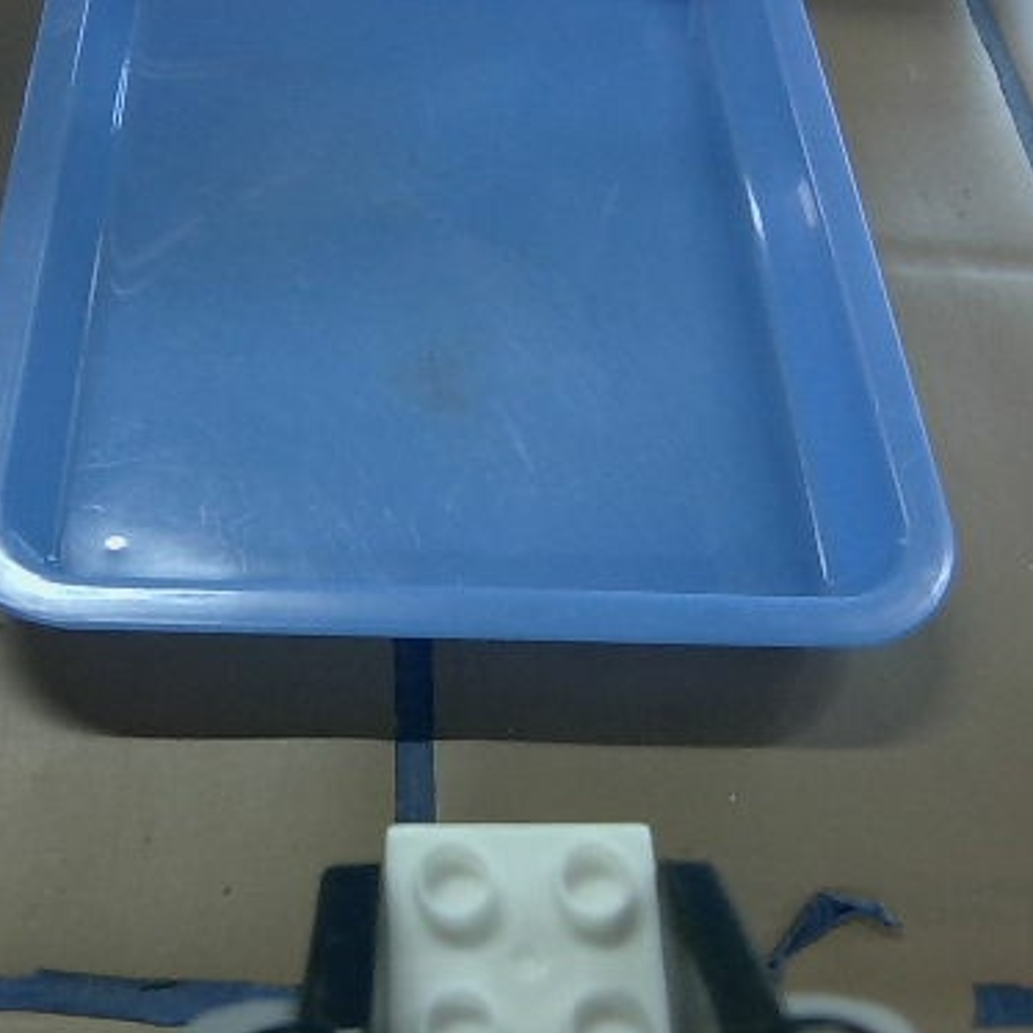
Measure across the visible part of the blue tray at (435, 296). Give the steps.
Physical size ~ 26.3 cm
Opposite edges: (1, 227), (871, 252)
Apparent size = sqrt((871 - 1)**2 + (252 - 227)**2) = 870 px
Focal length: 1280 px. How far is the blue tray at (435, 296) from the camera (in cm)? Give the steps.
Distance from the camera = focal length * physical size / apparent size = 1280 * 26.3 / 870 = 38.7 cm
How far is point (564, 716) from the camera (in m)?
0.34
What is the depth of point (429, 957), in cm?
13.7
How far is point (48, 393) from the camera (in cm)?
35.8
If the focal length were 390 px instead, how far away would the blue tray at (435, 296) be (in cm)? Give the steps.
Distance from the camera = focal length * physical size / apparent size = 390 * 26.3 / 870 = 11.8 cm
